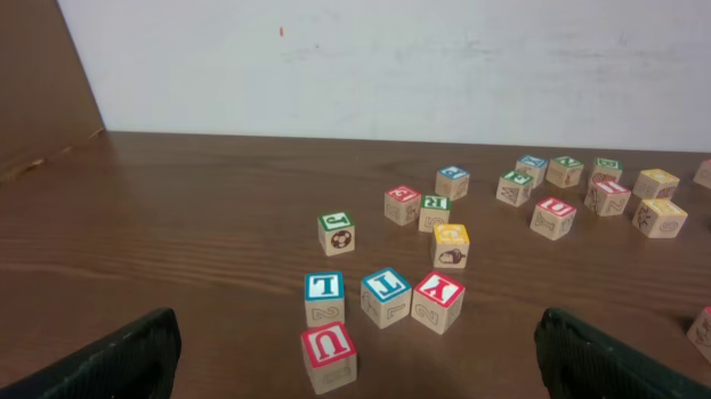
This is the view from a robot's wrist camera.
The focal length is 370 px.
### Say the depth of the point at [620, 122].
Approx. 56.3 cm.

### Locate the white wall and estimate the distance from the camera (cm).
[386, 62], 56.0 cm

